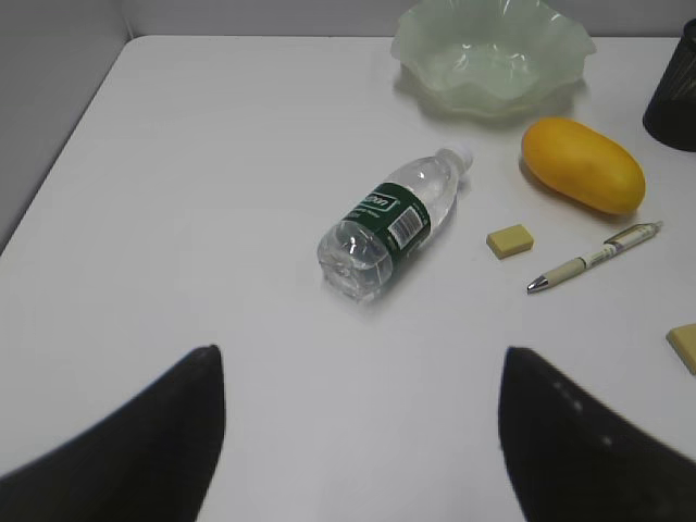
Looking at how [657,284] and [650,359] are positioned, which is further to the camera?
[657,284]

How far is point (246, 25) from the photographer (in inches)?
27.21

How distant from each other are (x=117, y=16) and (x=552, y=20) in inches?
20.66

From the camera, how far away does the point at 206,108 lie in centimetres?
59.9

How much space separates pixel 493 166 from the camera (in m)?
0.525

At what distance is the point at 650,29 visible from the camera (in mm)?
684

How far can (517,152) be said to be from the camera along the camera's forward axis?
1.766ft

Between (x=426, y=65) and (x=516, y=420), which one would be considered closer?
(x=516, y=420)

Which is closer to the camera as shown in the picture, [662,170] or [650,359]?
[650,359]

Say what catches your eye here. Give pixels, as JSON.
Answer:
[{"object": "clear plastic green-labelled water bottle", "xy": [389, 225]}]

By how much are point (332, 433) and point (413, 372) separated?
0.071 meters

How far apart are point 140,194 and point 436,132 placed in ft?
0.991

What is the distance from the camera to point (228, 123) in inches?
22.79

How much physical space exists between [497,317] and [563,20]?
1.252 feet

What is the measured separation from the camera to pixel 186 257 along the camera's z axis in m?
0.454

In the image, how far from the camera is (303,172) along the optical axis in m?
0.525

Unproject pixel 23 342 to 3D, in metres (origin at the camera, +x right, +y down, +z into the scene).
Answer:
(-0.242, 0.076, 0.401)

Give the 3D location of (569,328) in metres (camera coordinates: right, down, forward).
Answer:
(0.165, 0.066, 0.402)
